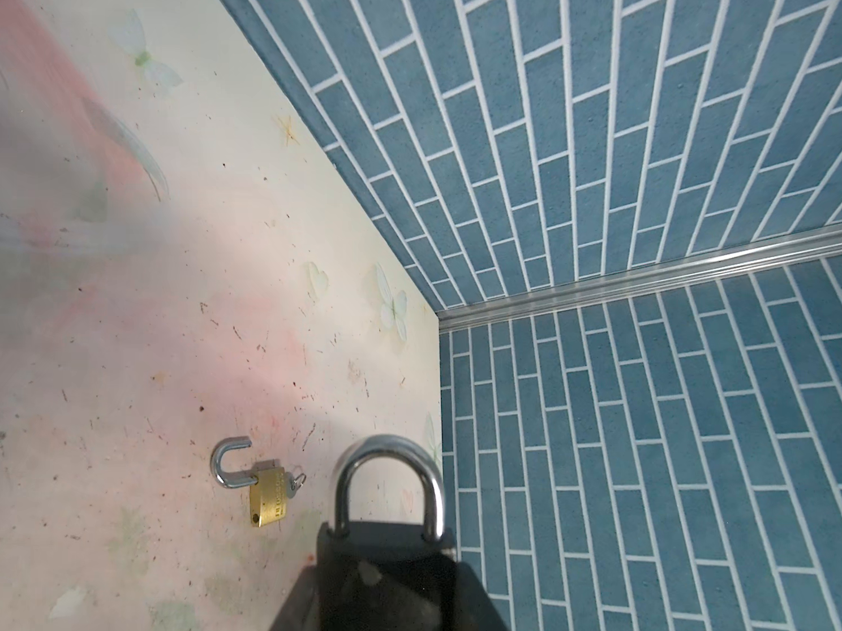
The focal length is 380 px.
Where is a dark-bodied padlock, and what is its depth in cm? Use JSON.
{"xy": [387, 568], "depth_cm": 8.3}
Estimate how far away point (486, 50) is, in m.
0.366
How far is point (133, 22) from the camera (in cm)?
23.8
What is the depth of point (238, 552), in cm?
25.3
